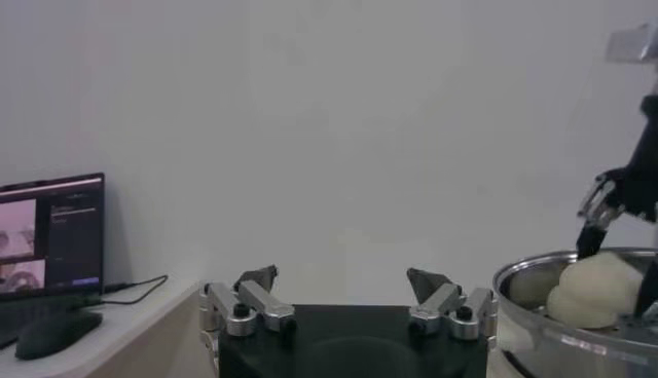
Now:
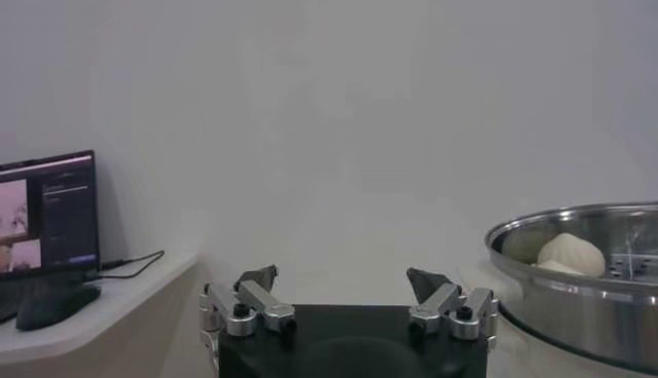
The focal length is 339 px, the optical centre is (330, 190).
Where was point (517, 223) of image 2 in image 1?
[525, 264]
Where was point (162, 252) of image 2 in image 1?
[166, 276]
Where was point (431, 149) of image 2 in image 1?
[437, 182]
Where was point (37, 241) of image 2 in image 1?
[42, 262]
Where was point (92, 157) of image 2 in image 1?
[101, 180]
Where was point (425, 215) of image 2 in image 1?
[430, 248]
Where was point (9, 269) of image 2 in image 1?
[11, 290]
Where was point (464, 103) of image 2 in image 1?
[471, 138]
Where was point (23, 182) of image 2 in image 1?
[32, 202]
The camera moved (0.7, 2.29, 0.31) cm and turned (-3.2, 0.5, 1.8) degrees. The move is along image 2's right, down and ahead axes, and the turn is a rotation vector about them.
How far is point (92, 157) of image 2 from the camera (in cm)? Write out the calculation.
Same point in image 1: (101, 180)
Lens distortion: small
With the camera's turn undone = (101, 180) rotated by (3.2, -0.5, -1.8) degrees = (96, 168)
Disparity in y = 168 - 157 = 11 px
Pixels from centre = 168 - 190 = -22 px
Depth = (focal length * move down - pixels from centre * move ahead) / disparity = (339 * 2.29 - (-22) * 0.31) / 11 = (776.31 - (-6.82)) / 11 = 783.13 / 11 = 71.2 cm
